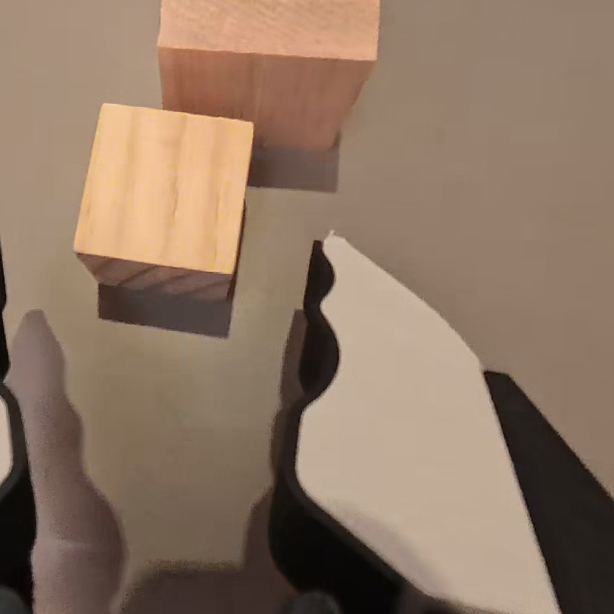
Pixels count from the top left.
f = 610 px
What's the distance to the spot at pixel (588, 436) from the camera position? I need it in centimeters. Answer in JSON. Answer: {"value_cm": 19.1}
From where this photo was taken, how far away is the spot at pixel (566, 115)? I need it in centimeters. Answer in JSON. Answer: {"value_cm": 20.8}
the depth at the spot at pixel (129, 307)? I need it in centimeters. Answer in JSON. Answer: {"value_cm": 17.2}
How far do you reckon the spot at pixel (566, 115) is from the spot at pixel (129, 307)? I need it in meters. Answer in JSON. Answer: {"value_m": 0.145}
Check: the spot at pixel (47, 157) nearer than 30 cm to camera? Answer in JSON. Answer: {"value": true}
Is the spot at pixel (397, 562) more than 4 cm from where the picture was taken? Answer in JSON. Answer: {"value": true}
